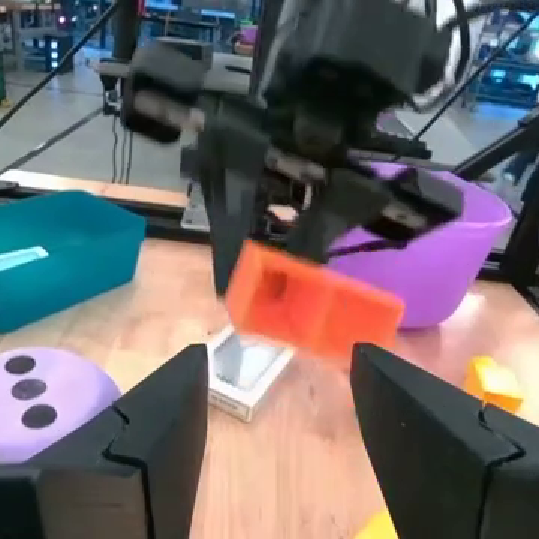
What's the grasp width for the orange block at <295, 304> (m)? Answer in JSON. Answer: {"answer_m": 0.033}
How long is the orange block at <295, 304> in actual size (m)? Answer in JSON. Answer: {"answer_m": 0.070}
Range to the orange block at <295, 304> (m)? Answer in JSON. Answer: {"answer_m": 0.194}
